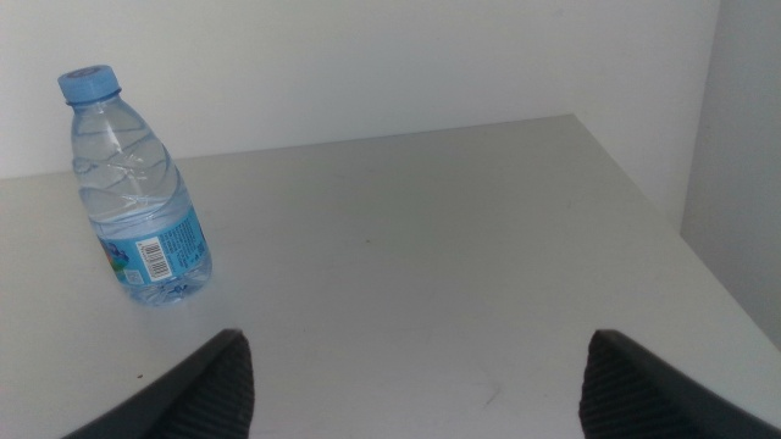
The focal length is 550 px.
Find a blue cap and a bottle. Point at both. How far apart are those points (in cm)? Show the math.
Blue cap: at (88, 84), depth: about 33.0 cm
Bottle: at (134, 194), depth: about 35.7 cm
Difference in the image plane: about 6.6 cm
Depth difference = 35.7 - 33.0 = 2.7 cm
Straight-line distance = sqrt(difference in the image plane^2 + depth difference^2) = sqrt(6.6^2 + 2.7^2) = 7.1 cm
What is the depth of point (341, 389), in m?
0.316
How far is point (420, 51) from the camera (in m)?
0.576
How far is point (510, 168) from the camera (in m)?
0.526
